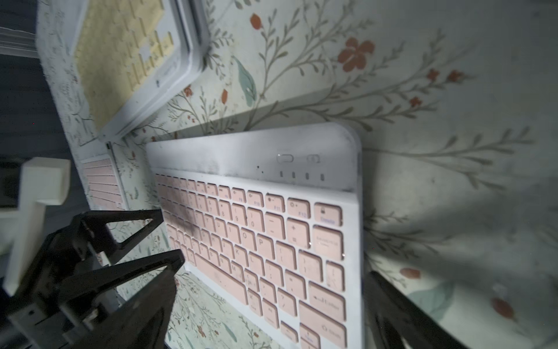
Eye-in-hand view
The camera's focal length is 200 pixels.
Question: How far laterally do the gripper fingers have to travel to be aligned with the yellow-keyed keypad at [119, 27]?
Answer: In the left-right direction, the yellow-keyed keypad at [119, 27] is displaced from the claw by 0.133 meters left.

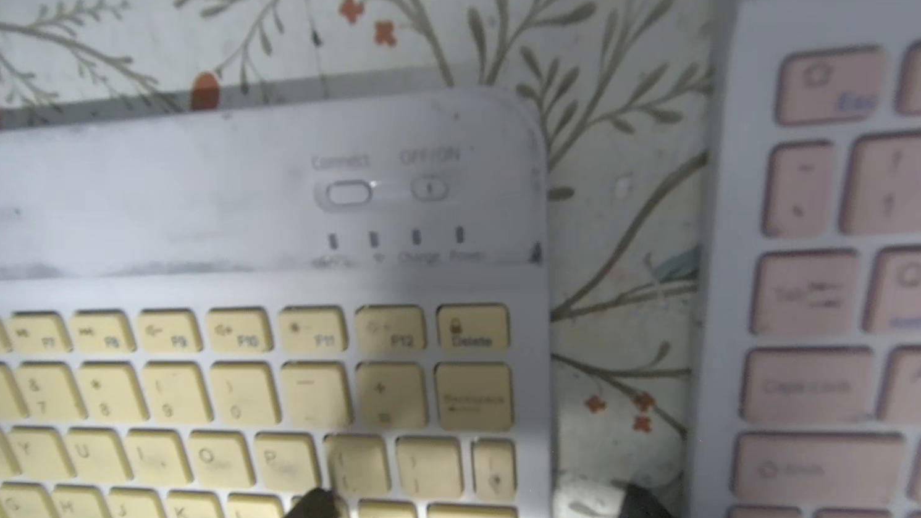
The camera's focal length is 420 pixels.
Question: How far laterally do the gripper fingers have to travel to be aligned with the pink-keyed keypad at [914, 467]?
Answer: In the left-right direction, the pink-keyed keypad at [914, 467] is displaced from the claw by 0.080 meters right.

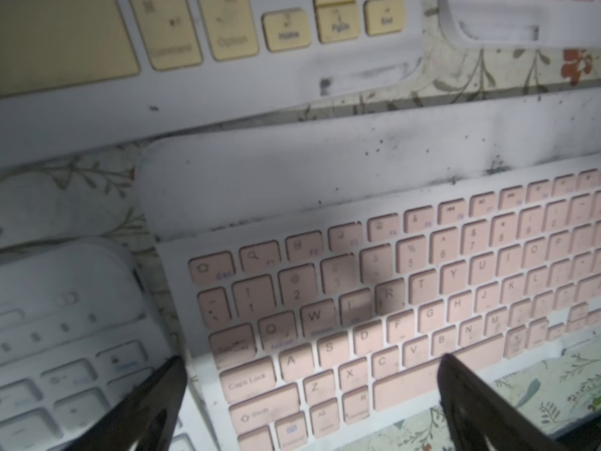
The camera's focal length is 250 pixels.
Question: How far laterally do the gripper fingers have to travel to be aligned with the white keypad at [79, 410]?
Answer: In the left-right direction, the white keypad at [79, 410] is displaced from the claw by 0.087 meters left.

